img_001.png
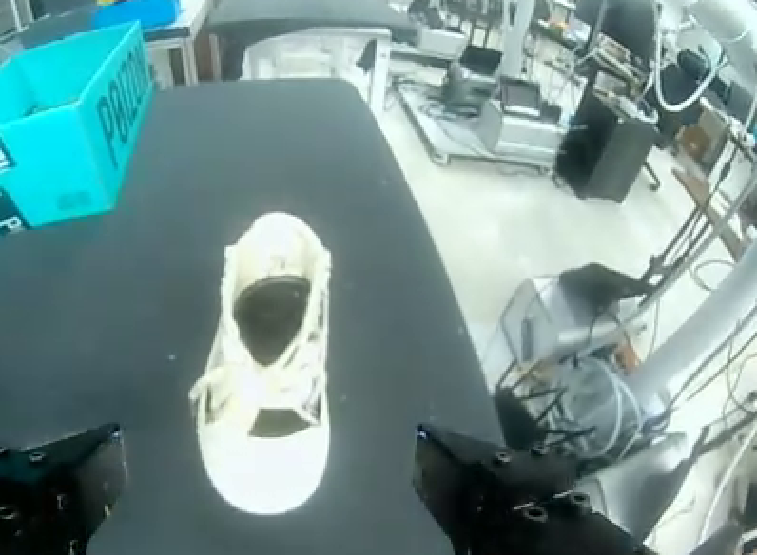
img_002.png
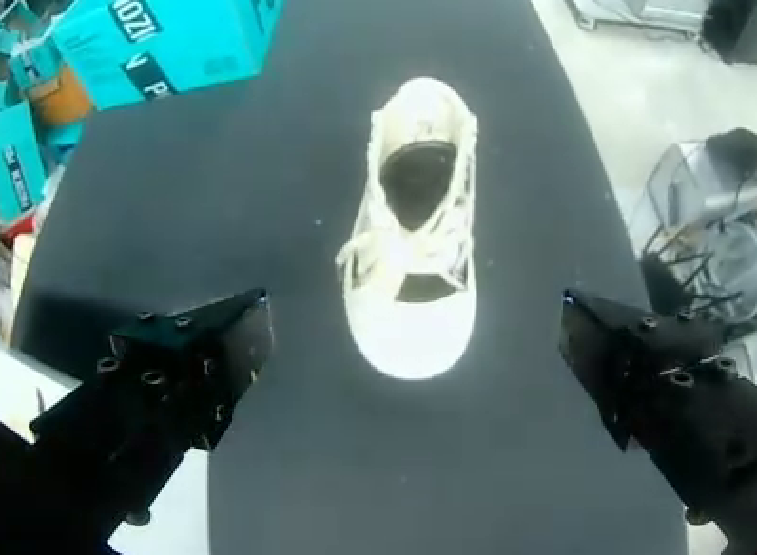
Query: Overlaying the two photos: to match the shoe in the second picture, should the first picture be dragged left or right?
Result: right
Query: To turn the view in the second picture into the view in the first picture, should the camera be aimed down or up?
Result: up
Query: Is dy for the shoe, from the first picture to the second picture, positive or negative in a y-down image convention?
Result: negative
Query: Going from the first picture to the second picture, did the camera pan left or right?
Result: left
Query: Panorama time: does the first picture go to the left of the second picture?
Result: no
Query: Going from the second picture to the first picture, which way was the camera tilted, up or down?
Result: up
